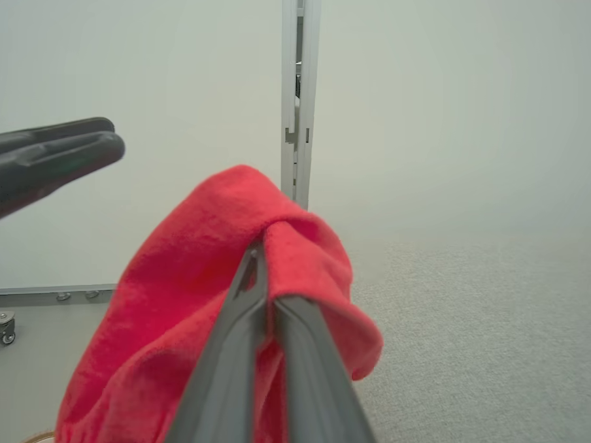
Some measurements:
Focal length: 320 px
measured depth of point (496, 285) - 17 inches
point (449, 286) depth value - 17 inches
point (416, 372) depth - 12 inches
distance camera to point (55, 145) - 4 inches
point (510, 239) distance from viewpoint - 22 inches
point (441, 428) vs point (15, 258) closest - point (441, 428)
estimated 3D distance, point (510, 239) to point (55, 145) - 25 inches
